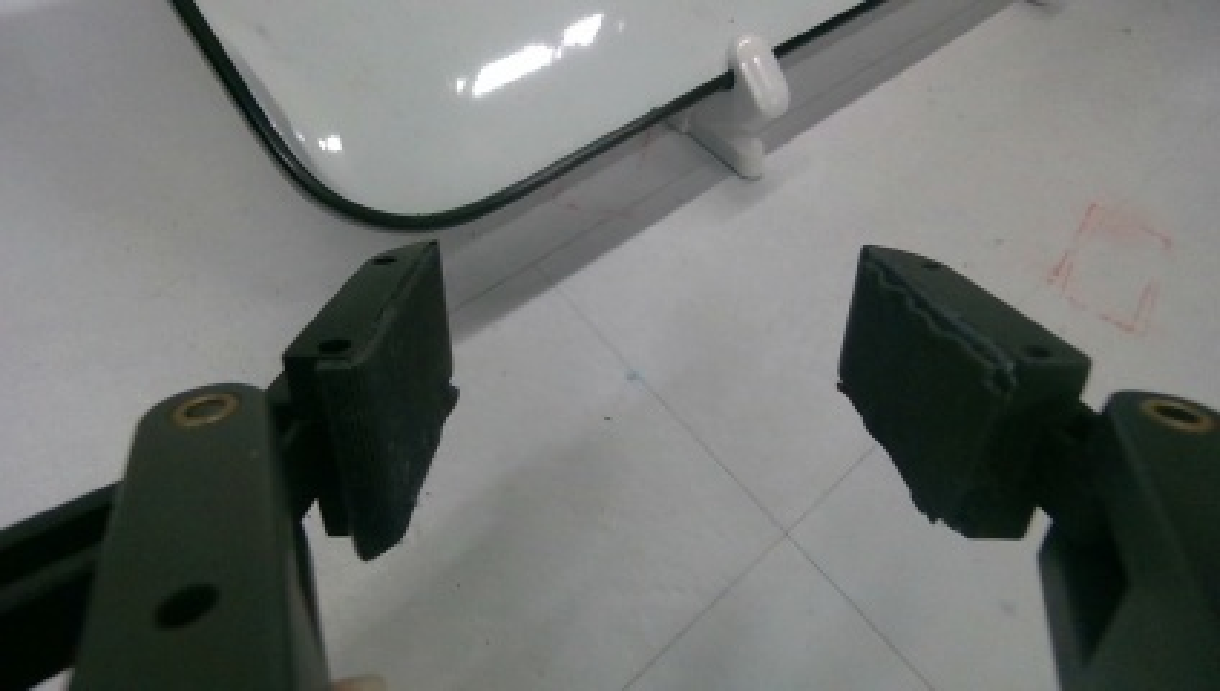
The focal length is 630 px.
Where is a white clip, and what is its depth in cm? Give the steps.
Pixel: (729, 116)
Edge pixels: (714, 152), (778, 67)
Span in the image = sqrt((778 - 714)^2 + (152 - 67)^2) = 106 px
Physical span: about 3.1 cm
Depth = focal length * physical span / span in the image = 630 * 3.1 / 106 = 18.4 cm
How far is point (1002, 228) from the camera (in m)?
0.187
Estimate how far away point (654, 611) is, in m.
0.125
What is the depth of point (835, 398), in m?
0.153
